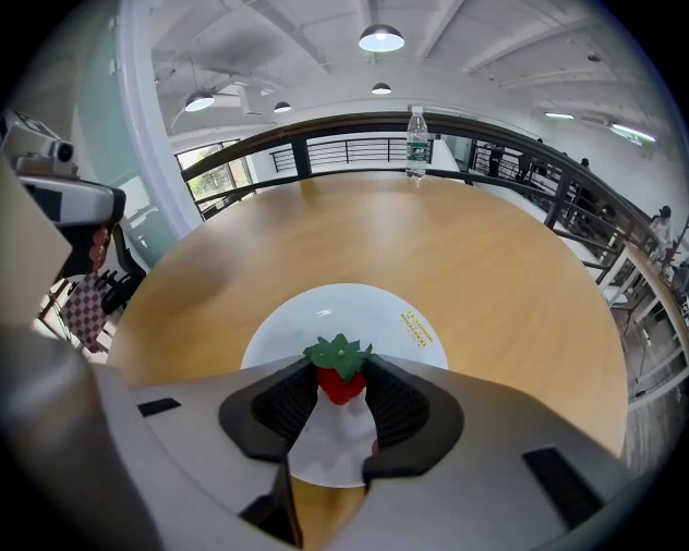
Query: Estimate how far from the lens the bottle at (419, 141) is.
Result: Looks like 14.8 in.
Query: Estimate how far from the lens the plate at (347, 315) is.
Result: Looks like 5.7 in.
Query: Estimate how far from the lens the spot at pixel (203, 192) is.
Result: Looks like 136.3 in.
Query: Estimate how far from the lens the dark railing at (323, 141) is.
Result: Looks like 174.4 in.
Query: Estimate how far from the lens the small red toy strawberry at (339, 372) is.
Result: Looks like 3.7 in.
